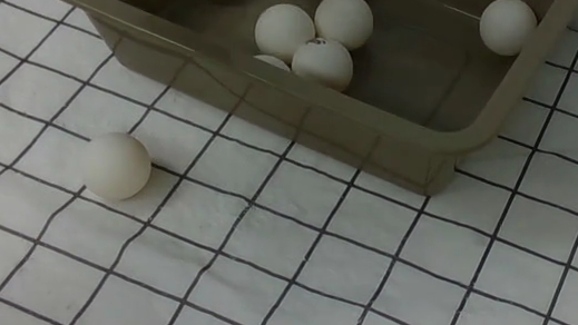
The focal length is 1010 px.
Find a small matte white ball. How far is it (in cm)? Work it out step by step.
Location: (114, 153)
Endpoints: (81, 166), (150, 166)
Span in pixels = 150 - 81 = 69 px
Actual span: about 3.9 cm
Distance = focal length * actual span / span in pixels = 1010 * 3.9 / 69 = 57.1 cm
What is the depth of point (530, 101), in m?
0.685
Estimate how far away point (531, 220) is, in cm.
62.4
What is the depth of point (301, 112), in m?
0.607
